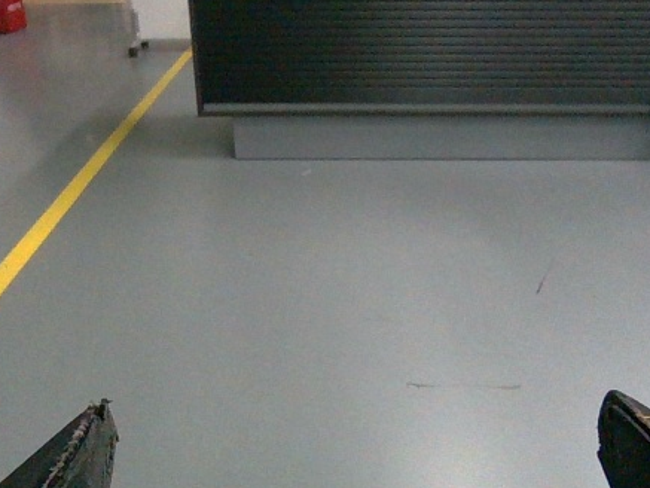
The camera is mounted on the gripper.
camera-nearest of the checkout at (452, 11) and point (100, 146) ... checkout at (452, 11)
camera range to point (637, 405) (meters) ... 0.1
depth of point (457, 63) (meters) ... 1.7
3D distance between point (637, 405) and the checkout at (452, 11) (meters) ... 1.7
closer one (point (601, 100), point (638, 463)) ... point (638, 463)
